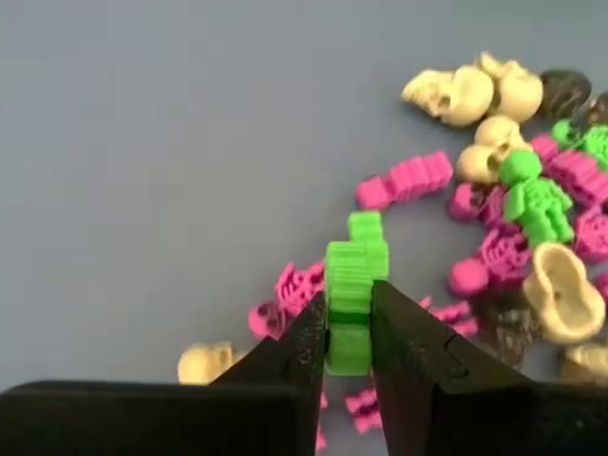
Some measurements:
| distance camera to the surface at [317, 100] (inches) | 6.9 |
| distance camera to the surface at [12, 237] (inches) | 5.8 |
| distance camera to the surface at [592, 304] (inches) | 4.9 |
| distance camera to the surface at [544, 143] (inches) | 6.3 |
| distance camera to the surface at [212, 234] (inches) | 5.9 |
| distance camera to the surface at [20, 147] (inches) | 6.4 |
